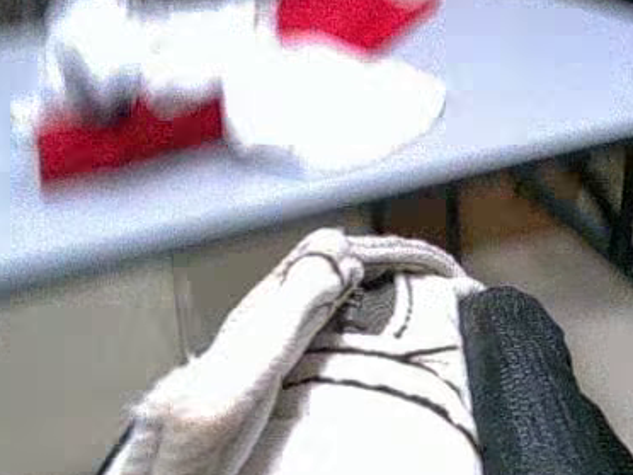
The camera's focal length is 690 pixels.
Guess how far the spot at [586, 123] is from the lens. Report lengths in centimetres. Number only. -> 45.5
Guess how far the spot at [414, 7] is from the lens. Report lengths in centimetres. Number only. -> 76.3
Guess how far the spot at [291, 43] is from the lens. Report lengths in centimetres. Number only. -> 58.4
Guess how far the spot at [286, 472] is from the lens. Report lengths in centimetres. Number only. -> 6.0
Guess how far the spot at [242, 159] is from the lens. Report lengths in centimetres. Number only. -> 45.3
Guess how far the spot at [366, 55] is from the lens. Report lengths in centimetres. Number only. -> 62.8
